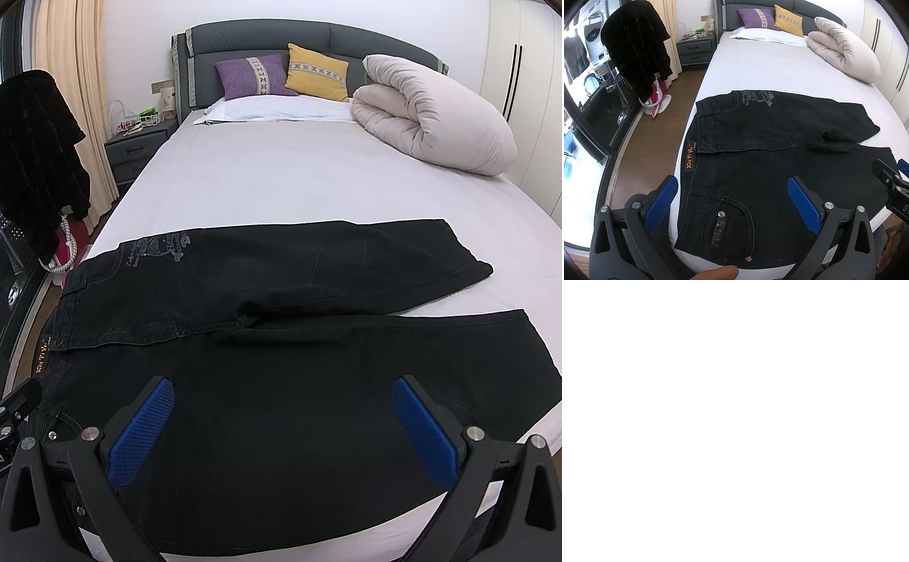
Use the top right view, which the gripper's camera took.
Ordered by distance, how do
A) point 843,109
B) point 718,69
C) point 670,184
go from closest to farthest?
point 670,184, point 843,109, point 718,69

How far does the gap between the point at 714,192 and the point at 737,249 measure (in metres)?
0.112

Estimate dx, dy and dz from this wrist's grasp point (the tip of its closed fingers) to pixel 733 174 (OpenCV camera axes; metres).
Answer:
(0.001, 0.026, 0.111)

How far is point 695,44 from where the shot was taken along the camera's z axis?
1.276 m

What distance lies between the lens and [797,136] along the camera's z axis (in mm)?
316

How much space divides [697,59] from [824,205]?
6.156ft

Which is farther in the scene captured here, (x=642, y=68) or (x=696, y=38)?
(x=696, y=38)

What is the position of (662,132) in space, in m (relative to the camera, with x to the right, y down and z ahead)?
(-0.665, -0.093, 1.119)

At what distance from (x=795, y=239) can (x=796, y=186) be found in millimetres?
171

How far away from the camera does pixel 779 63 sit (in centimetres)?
67.0

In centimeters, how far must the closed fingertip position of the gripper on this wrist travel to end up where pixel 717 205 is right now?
11.3

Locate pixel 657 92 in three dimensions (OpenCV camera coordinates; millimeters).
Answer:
(-733, -476, 1060)

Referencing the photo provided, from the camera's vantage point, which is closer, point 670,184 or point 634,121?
point 670,184

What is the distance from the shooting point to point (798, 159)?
265mm

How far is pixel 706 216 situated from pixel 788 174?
0.174m

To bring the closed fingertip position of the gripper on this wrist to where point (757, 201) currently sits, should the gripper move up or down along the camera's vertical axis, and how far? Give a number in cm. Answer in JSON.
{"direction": "down", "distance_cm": 7.1}

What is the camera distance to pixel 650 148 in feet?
3.377

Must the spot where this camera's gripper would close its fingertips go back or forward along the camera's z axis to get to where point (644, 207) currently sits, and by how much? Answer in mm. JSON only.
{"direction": "back", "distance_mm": 69}

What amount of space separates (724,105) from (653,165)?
0.915 meters

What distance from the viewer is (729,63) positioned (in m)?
0.635

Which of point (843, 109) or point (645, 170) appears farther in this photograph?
point (645, 170)

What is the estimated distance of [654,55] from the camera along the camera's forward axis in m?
0.802

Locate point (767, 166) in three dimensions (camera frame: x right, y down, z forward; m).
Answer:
(0.068, 0.049, 0.256)

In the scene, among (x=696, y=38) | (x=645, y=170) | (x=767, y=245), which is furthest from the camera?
(x=696, y=38)

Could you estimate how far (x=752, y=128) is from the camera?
13.10 inches

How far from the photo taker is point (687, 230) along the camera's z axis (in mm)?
181

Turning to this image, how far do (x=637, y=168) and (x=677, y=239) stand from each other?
3.496 feet
